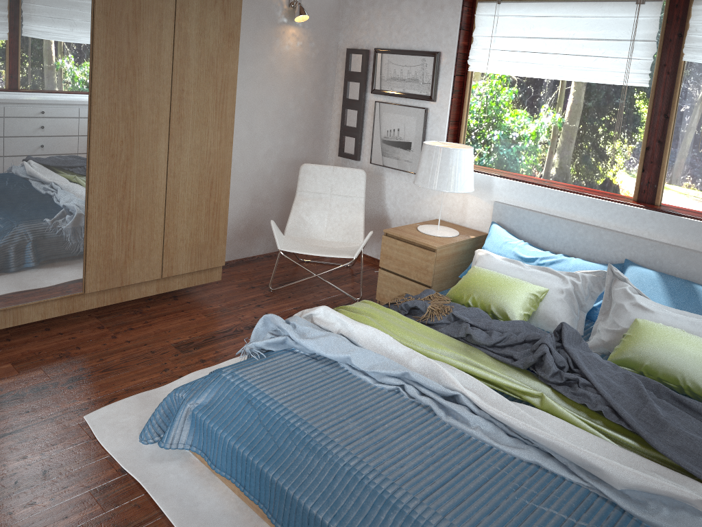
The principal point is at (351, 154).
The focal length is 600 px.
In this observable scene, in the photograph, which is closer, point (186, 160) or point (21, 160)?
point (21, 160)

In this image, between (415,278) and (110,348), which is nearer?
(110,348)

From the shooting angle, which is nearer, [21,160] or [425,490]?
[425,490]

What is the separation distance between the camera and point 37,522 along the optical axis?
1.93 m

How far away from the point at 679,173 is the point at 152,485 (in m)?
3.06

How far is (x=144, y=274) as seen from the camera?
3.40 metres

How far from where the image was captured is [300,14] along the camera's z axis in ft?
14.8

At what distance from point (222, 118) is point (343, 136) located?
5.07 feet

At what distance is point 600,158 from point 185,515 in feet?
9.68

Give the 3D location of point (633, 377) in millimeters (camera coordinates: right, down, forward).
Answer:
(1095, 862, 2323)

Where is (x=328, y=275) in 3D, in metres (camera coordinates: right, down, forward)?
(-0.17, 0.90, 4.46)

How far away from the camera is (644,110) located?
351 centimetres

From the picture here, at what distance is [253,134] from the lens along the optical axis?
14.9 feet

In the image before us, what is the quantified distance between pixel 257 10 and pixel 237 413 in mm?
2980

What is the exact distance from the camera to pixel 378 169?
478 centimetres

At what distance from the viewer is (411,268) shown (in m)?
3.77

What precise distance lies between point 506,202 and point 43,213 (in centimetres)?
277

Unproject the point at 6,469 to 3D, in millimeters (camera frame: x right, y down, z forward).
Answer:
(-1239, 1129, 2151)

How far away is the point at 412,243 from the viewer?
149 inches

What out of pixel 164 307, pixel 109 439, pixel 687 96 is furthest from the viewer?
pixel 164 307

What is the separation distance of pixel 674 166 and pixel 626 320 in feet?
3.46

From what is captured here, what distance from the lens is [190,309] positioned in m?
3.63

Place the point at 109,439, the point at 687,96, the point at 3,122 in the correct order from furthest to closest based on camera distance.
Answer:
the point at 687,96 > the point at 3,122 > the point at 109,439
